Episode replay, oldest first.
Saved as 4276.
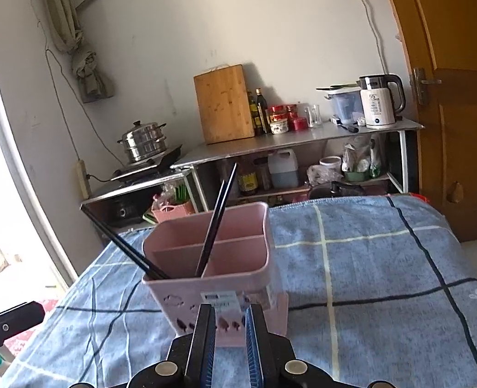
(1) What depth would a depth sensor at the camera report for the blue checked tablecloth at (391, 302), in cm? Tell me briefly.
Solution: Roughly 30 cm.
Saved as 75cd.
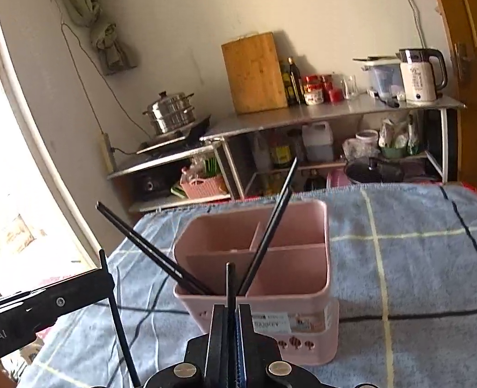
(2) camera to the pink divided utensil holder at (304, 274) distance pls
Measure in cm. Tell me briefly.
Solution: Depth: 25 cm.
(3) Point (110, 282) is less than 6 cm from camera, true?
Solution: no
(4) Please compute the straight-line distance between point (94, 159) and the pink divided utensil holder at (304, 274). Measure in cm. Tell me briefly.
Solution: Around 152 cm, point to point.
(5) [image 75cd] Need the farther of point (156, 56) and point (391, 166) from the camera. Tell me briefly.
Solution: Point (156, 56) lies farther out.
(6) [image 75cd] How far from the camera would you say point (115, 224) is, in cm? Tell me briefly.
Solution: It's about 26 cm away.
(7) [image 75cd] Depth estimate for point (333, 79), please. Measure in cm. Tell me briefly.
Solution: About 141 cm.
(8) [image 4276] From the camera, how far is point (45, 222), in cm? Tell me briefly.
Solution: It's about 129 cm away.
